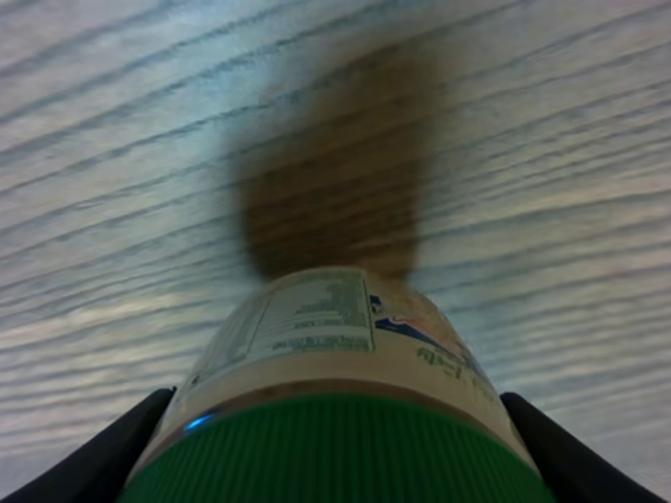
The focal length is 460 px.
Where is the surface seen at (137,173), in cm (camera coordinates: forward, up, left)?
(12.8, 2.2, 5.5)

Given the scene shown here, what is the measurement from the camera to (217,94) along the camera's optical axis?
0.118 m

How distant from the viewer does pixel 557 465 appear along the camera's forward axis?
0.066m

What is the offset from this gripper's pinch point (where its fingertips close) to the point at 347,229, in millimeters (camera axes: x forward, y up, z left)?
(40, 41, -2)

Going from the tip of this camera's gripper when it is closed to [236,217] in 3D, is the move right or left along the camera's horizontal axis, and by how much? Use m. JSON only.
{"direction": "left", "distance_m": 0.030}

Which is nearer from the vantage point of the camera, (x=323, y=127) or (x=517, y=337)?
(x=323, y=127)

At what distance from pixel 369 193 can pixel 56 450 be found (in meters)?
0.156

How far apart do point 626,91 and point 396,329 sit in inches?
3.74

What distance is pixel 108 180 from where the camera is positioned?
129 mm

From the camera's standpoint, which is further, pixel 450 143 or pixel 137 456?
pixel 450 143

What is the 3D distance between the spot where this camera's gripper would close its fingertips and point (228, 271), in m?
0.064

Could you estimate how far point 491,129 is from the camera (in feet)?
0.400

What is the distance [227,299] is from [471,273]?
78 mm

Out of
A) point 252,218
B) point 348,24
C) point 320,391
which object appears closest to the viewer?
point 320,391

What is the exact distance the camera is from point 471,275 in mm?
142

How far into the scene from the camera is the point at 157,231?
0.443ft

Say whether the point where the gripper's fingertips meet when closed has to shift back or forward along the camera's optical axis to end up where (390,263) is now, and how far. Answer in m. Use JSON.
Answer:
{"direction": "forward", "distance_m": 0.045}

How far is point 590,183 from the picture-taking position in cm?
12.9

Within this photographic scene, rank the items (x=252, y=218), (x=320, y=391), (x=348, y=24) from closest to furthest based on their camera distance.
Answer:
1. (x=320, y=391)
2. (x=348, y=24)
3. (x=252, y=218)

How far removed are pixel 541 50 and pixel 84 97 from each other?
0.390ft

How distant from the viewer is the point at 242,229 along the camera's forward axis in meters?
0.135

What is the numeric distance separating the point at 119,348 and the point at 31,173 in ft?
0.202

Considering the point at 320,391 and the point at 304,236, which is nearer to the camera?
the point at 320,391

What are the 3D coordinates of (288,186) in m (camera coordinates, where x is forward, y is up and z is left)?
(0.129, 0.018, 0.013)

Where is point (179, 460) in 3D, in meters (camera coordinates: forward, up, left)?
(0.058, -0.027, 0.020)

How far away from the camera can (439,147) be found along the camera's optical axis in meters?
0.124

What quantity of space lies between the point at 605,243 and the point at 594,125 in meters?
0.038
